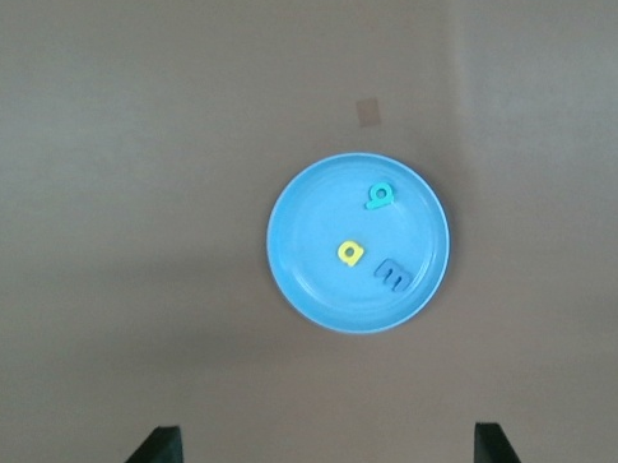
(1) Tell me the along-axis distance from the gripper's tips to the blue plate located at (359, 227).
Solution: 393 millimeters from the fingertips.
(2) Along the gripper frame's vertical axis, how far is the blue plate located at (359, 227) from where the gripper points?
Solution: The gripper should go 49 millimeters up.
